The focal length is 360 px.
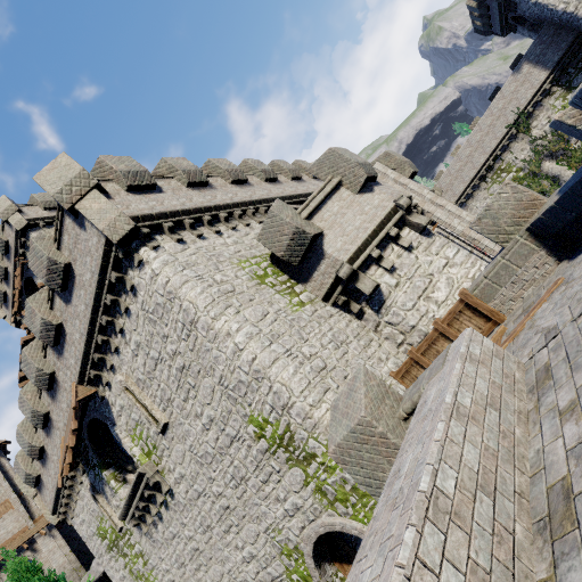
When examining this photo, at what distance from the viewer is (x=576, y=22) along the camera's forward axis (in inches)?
1133

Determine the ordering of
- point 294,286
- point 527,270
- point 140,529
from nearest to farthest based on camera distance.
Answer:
1. point 527,270
2. point 294,286
3. point 140,529

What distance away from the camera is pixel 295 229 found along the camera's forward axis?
12.3 m

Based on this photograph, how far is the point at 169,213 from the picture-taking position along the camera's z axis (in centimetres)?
1270

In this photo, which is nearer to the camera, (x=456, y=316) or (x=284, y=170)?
(x=456, y=316)

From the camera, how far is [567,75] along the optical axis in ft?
104

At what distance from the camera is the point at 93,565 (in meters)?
26.5

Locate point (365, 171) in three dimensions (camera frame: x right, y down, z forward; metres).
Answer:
(2.61, -4.31, 13.13)

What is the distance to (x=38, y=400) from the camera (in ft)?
56.3

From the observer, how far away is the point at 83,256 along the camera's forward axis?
1207 cm

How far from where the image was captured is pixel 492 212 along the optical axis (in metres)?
9.34

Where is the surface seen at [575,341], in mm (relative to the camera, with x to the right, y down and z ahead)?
(3941, 681, 5410)

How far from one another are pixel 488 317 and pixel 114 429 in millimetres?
14218

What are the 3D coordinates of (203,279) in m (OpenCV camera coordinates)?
(-2.75, -0.38, 11.17)

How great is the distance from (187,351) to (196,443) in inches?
136

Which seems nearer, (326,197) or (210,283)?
(210,283)

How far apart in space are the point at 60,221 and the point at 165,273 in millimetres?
4685

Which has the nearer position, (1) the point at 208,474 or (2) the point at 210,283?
(2) the point at 210,283

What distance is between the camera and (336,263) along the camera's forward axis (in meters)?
12.7

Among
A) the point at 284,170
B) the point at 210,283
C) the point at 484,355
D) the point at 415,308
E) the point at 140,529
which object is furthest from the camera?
the point at 284,170

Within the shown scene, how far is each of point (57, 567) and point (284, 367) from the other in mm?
33252

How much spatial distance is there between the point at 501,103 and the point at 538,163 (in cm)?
635

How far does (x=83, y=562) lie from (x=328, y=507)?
114 ft
